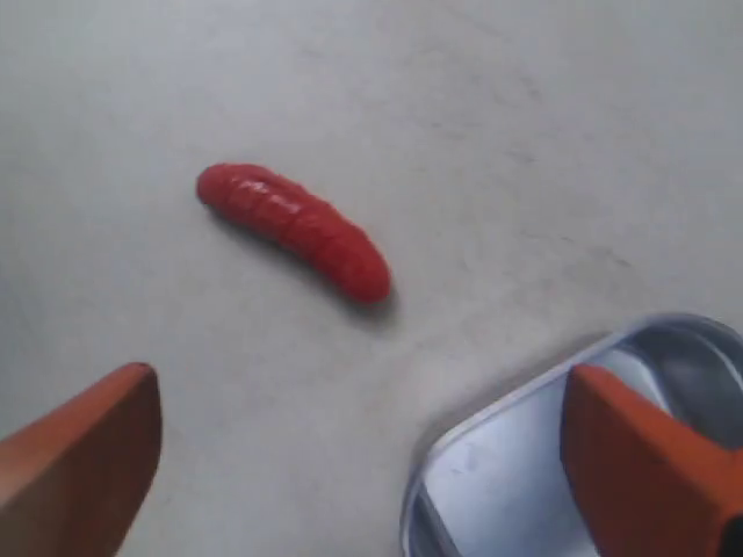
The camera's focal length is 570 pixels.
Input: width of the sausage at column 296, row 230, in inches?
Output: 1.0 in.
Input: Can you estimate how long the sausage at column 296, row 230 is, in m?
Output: 0.090 m.
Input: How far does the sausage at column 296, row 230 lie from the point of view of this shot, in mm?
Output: 237 mm.
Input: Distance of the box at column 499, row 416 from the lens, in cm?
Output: 25.7 cm.
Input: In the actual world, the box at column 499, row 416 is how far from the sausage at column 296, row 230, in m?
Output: 0.123 m.
